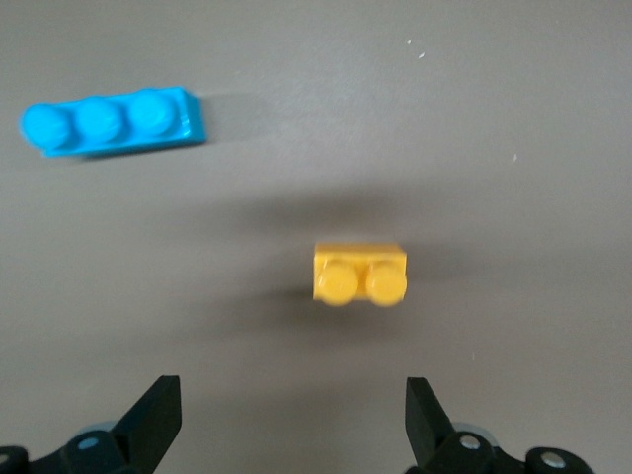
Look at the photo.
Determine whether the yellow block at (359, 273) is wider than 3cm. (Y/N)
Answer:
Y
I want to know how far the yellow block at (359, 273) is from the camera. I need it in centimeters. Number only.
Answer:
25.5
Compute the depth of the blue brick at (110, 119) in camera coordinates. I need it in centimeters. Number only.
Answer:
22.4
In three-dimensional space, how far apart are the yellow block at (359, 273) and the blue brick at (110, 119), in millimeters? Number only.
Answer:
179
